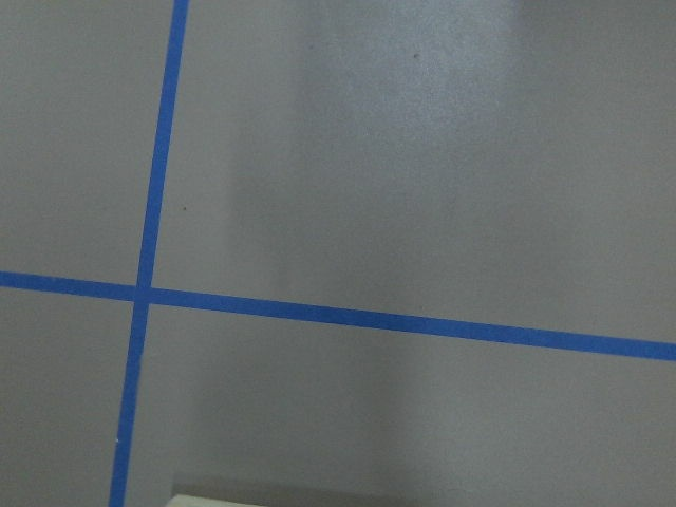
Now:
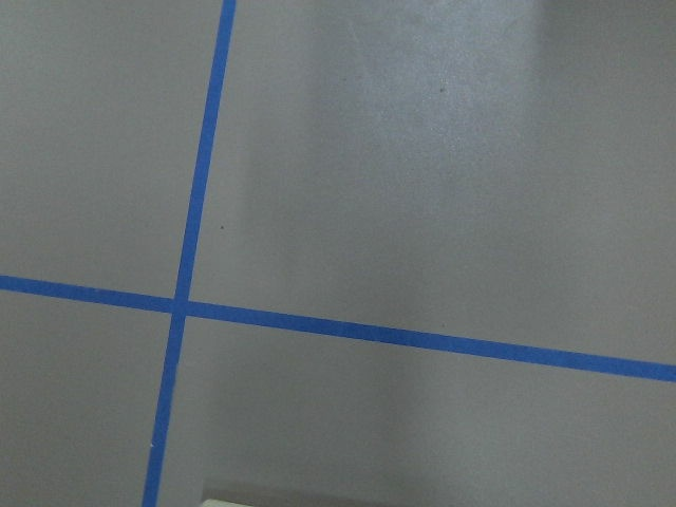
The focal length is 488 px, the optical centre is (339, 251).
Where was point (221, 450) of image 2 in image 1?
[191, 444]
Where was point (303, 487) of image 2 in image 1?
[279, 479]
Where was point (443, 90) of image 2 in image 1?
[417, 55]
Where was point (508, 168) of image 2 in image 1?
[487, 138]
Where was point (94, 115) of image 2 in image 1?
[43, 91]
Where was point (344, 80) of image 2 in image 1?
[312, 47]
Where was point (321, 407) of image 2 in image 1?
[296, 395]
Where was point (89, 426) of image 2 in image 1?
[51, 423]
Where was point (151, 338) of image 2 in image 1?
[113, 328]
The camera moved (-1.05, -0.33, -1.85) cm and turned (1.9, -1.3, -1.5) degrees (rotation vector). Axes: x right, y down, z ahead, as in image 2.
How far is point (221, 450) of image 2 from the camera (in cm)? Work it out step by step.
In image 1: (191, 444)
Lens distortion: small
With the camera's turn undone = (191, 444) rotated by (-1.9, 1.3, 1.5) degrees = (196, 458)
Parallax in x = 196 - 221 = -25 px
Pixels from centre = 196 - 339 = -143 px
Depth = (focal length × move right - pixels from centre × move ahead) / parallax = (488 × (-1.05) - (-143) × (-1.85)) / (-25) = (-512.4 - 264.55) / (-25) = -776.95 / (-25) = 31.1 cm
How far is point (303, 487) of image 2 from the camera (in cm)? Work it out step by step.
In image 1: (279, 479)
Lens distortion: small
With the camera's turn undone = (279, 479) rotated by (-1.9, 1.3, 1.5) degrees = (283, 497)
Parallax in x = 283 - 303 = -20 px
Pixels from centre = 283 - 339 = -56 px
Depth = (focal length × move right - pixels from centre × move ahead) / parallax = (488 × (-1.05) - (-56) × (-1.85)) / (-20) = (-512.4 - 103.6) / (-20) = -616 / (-20) = 30.8 cm
